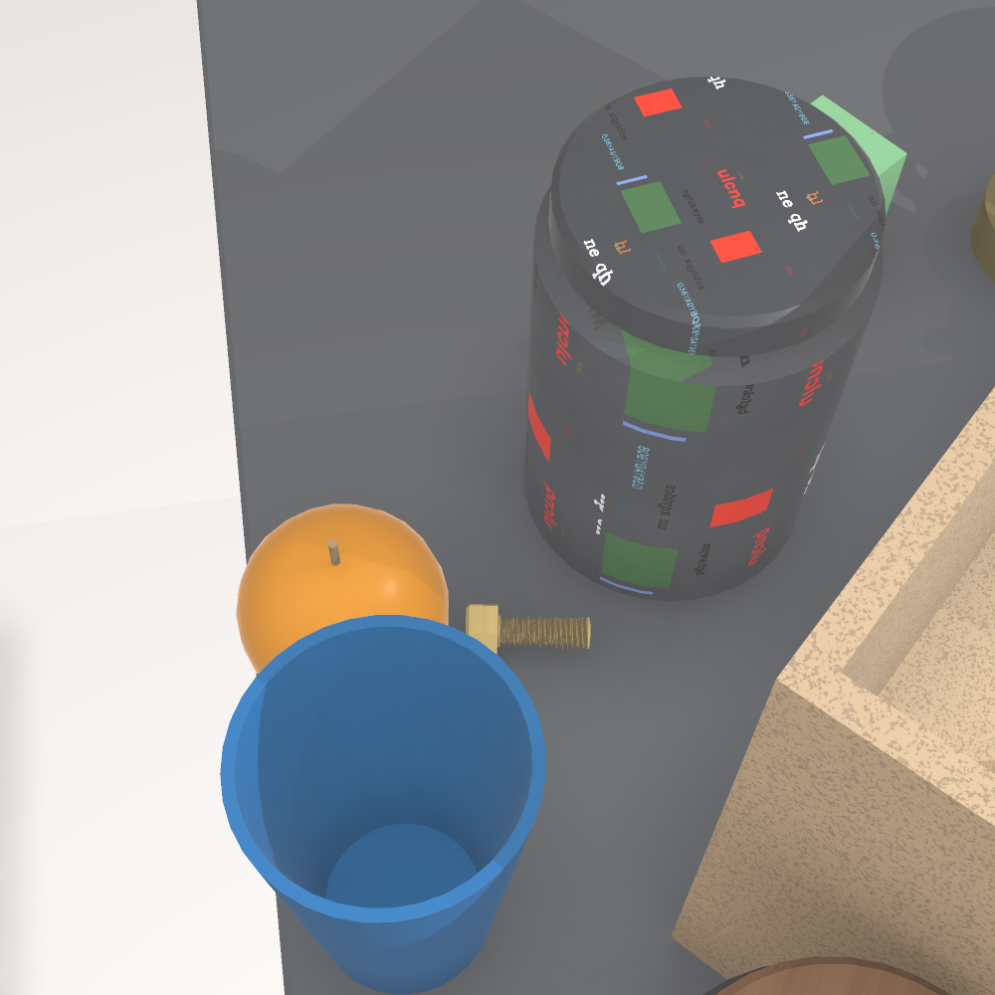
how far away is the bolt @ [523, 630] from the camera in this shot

About 0.448 meters.

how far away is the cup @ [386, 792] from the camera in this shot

About 0.407 meters.

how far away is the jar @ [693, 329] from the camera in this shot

About 0.351 meters.

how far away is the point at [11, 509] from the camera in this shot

About 1.221 meters.

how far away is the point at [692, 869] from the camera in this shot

About 0.422 meters.

